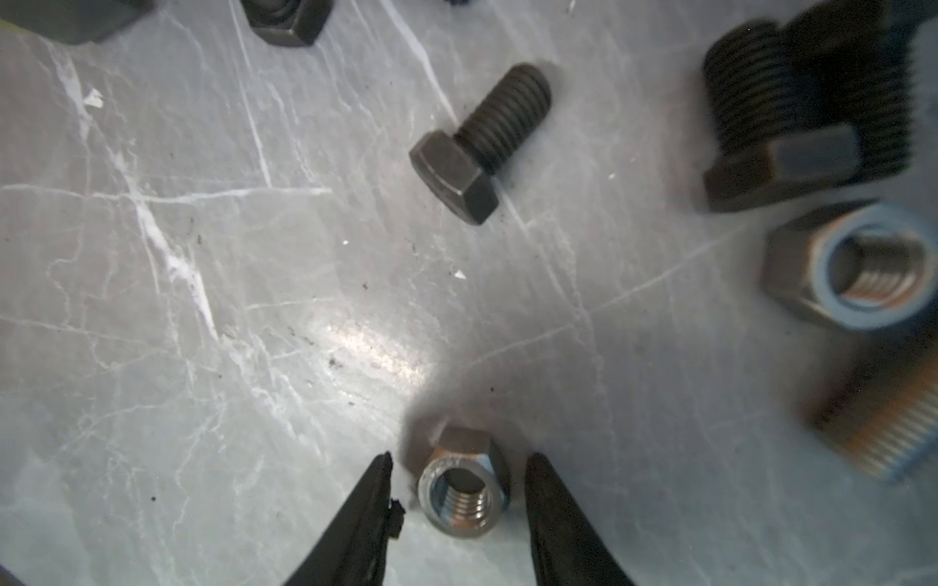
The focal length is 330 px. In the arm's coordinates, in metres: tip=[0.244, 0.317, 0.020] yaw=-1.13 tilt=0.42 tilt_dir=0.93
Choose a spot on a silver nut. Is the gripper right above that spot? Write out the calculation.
Silver nut: pixel (464, 485)
Going straight down, the gripper lands at: (455, 471)
Error right in the image ≈ 0.002 m
Error up in the image ≈ -0.005 m
Image right, in the arm's axes = (cos(yaw), sin(yaw)) = (cos(-1.13), sin(-1.13)) = (0.427, -0.904)
Image up, in the arm's axes = (-sin(yaw), cos(yaw)) = (0.904, 0.427)
Move = error right × image right + error up × image up = 0.002 × (0.427, -0.904) + (-0.005) × (0.904, 0.427) = (-0.004, -0.004) m
New position = tip + move = (0.244, 0.317) + (-0.004, -0.004) = (0.240, 0.313) m
Distance to move = √((-0.004)² + (-0.004)²) = 0.006 m
Lined up (within 0.02 m)? 0.006 < 0.02, so yes
